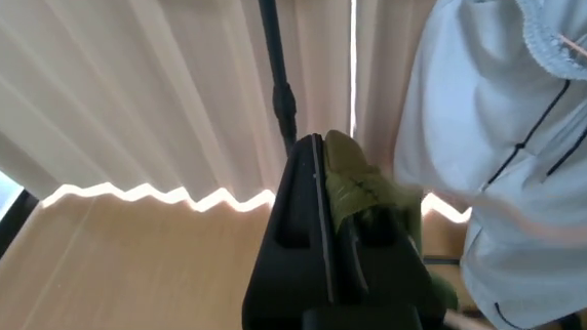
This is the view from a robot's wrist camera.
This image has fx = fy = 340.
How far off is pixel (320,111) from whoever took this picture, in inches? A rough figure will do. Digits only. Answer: 35
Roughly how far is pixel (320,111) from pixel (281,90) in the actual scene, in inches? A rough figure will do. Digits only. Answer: 18
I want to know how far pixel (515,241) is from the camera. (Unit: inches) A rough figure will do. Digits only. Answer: 21
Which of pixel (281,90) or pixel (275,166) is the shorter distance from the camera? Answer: pixel (281,90)
